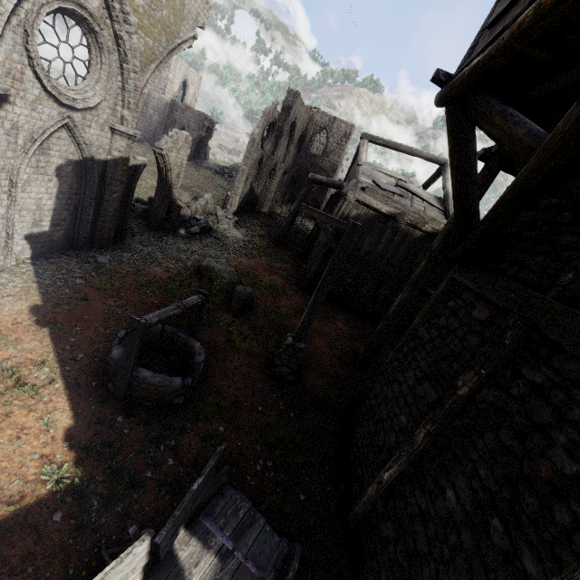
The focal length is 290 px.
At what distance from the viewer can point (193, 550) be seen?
3.81m

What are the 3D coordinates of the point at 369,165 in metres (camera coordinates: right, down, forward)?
(3.97, -6.24, 14.53)

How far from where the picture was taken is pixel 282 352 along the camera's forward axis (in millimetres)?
8172

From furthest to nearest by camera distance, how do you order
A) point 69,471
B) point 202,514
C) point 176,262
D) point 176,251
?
point 176,251, point 176,262, point 69,471, point 202,514

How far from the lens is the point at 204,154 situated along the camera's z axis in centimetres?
4053

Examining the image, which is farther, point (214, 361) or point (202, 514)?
point (214, 361)

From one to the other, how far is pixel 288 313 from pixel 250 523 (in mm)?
7868

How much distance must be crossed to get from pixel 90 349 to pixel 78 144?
5974 mm

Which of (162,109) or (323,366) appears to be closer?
(323,366)

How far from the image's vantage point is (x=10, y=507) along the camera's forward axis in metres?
3.90

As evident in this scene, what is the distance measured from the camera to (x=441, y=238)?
817 centimetres

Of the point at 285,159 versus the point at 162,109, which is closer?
the point at 285,159

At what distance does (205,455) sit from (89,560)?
2.16 meters

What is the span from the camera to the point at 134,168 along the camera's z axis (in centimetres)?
1071

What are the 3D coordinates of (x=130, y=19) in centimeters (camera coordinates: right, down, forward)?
(-426, -725, 777)

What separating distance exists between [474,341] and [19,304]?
984 cm

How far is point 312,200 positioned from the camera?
114 feet

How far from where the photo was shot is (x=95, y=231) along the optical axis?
33.8 ft

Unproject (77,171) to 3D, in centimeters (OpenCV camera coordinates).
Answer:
(-647, -360, 883)

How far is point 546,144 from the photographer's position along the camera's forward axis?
10.5ft

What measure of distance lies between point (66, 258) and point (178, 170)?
628 centimetres

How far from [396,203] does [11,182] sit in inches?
523

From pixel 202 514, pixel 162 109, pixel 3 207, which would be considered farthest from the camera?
pixel 162 109
